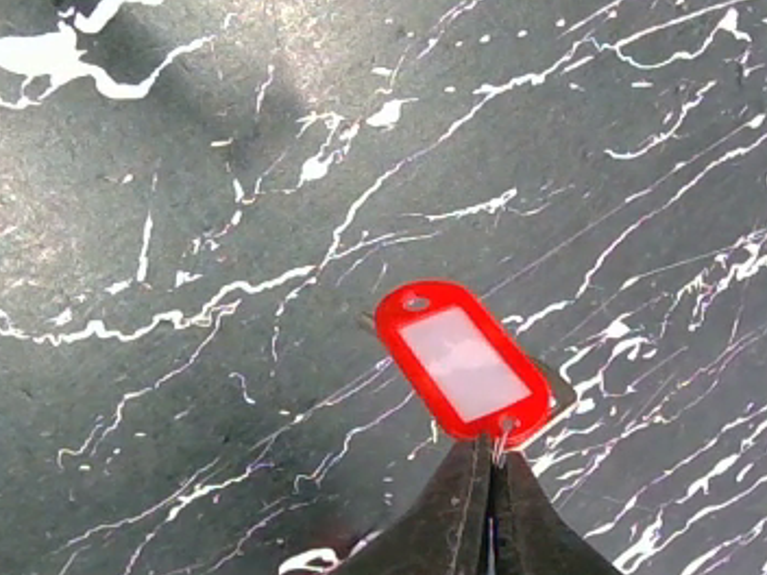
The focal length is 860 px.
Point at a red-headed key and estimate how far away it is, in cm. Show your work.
Pixel: (480, 388)
Edges: (420, 393), (506, 334)
Apparent span = √((506 - 420)² + (393 - 334)²) = 104 px
True span ≈ 2.0 cm
Depth = focal length × true span / apparent span = 860 × 2.0 / 104 = 16.5 cm
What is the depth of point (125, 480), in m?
0.238
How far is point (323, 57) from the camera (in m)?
0.195
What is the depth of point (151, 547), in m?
0.257
